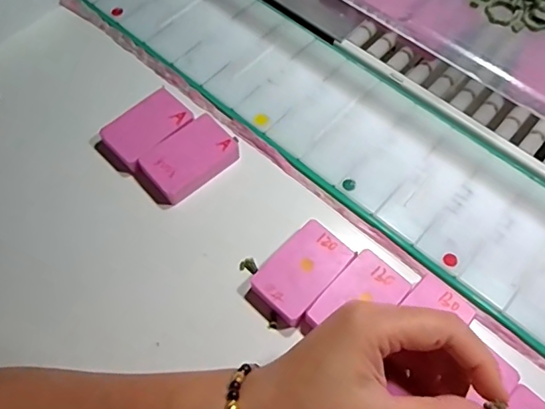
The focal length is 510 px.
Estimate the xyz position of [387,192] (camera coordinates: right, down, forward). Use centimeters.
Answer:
(9.1, -0.9, 40.1)

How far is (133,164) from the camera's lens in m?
0.407

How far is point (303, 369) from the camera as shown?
0.247 meters

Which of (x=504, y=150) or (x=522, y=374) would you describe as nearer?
(x=522, y=374)

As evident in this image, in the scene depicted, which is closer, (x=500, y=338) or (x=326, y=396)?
(x=326, y=396)

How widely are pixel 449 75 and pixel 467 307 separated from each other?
22.5cm

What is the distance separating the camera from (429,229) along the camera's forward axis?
0.387 meters

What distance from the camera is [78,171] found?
57.5 cm

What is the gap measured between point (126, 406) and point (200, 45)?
32.4 centimetres

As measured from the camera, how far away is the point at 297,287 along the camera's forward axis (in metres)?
0.355

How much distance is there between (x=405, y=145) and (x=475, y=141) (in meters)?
0.060

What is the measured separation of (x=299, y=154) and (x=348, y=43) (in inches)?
5.48

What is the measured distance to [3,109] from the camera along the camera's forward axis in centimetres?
51.1

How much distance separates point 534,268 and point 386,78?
0.204 meters

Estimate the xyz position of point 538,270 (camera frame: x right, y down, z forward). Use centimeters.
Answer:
(19.6, 4.9, 37.1)

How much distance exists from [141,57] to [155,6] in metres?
0.061

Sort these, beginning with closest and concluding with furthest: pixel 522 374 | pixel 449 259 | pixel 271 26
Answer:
pixel 522 374, pixel 449 259, pixel 271 26

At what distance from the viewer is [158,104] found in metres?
0.425

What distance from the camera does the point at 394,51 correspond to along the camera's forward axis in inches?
18.98

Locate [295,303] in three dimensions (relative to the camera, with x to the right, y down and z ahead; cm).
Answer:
(1.6, 6.8, 35.0)

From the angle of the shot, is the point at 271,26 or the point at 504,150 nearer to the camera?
the point at 504,150

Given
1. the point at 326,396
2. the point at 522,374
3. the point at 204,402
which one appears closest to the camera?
the point at 326,396

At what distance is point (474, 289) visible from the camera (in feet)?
1.198
